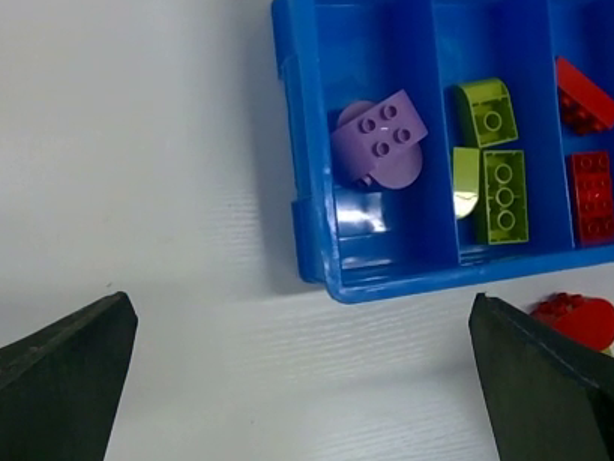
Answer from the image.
A person faces the camera. To push the purple brick located at (376, 138) toward the green lego located at (487, 113), which way should they slide it, their left or right?
Options: left | right
left

Turn the photo upside down with a half-turn. Is the purple brick located at (376, 138) then to the right or left of the green lego located at (487, 113)?
Options: left | right
right

